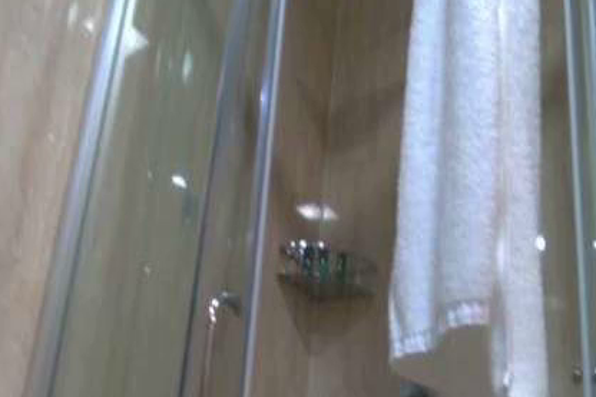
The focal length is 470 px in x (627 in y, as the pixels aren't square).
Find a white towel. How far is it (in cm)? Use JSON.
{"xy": [464, 278], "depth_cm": 43.5}
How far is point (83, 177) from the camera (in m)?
0.912
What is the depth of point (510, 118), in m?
0.512
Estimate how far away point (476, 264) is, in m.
0.432
